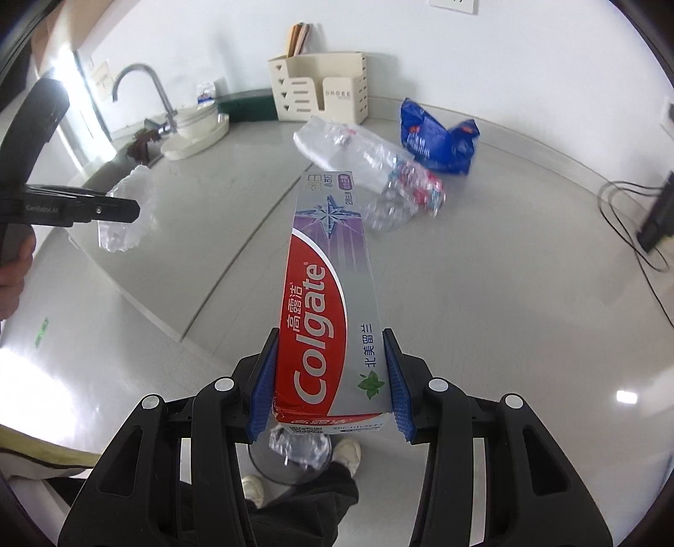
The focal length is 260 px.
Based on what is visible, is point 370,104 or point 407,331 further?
point 370,104

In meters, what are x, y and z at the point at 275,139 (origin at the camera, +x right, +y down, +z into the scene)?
(-0.128, -0.291, 0.487)

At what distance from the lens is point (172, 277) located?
30.7 cm

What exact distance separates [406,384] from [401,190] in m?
0.326

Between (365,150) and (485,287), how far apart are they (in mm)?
269

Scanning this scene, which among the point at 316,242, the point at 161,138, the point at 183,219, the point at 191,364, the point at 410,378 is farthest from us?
the point at 161,138

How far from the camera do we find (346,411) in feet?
0.284

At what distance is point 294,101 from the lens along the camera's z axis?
479 millimetres

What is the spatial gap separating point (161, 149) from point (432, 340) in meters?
0.725

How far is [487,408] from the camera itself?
6.5cm

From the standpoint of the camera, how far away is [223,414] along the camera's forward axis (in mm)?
63

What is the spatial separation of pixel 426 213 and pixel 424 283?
11.2 cm

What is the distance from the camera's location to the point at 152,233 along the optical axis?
365 millimetres

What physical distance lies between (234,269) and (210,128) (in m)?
0.455

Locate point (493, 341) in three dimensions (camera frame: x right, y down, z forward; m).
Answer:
(0.164, 0.069, 0.227)

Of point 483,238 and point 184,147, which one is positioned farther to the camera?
point 184,147

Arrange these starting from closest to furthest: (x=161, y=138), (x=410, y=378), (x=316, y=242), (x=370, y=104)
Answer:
(x=410, y=378)
(x=316, y=242)
(x=370, y=104)
(x=161, y=138)

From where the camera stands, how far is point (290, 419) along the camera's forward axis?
0.087 meters

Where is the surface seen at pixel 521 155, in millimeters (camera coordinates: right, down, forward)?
(409, -266, 415)

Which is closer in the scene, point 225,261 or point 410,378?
point 410,378

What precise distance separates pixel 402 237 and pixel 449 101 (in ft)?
1.241

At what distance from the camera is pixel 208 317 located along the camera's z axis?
27.0 cm

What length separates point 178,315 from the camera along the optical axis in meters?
0.274
